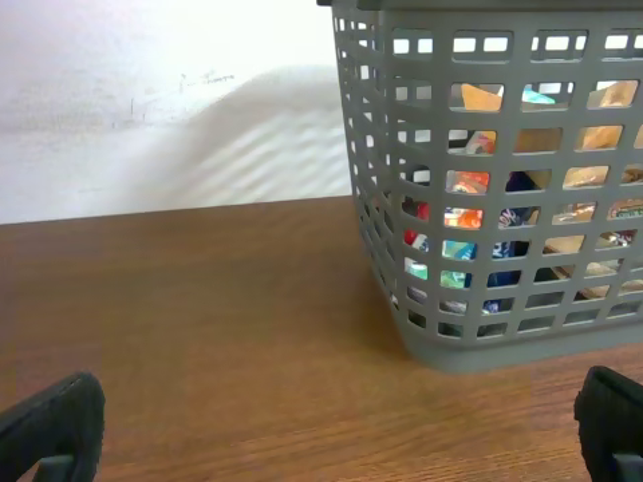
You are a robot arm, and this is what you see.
depth of the surface at column 612, row 210: 10.0 inches
more distant: the surface at column 193, row 275 or the surface at column 603, row 451: the surface at column 193, row 275
Euclidean the surface at column 493, row 391–the surface at column 437, row 85: 8.9 inches
the surface at column 603, row 451 distance from the surface at column 193, row 275: 17.0 inches
depth margin the surface at column 294, row 267 over the surface at column 493, row 391: 6.4 inches
real distance the surface at column 294, row 267 to the surface at column 612, row 210: 12.1 inches
farther from camera (the surface at column 437, row 85 vs the surface at column 405, row 346): the surface at column 405, row 346
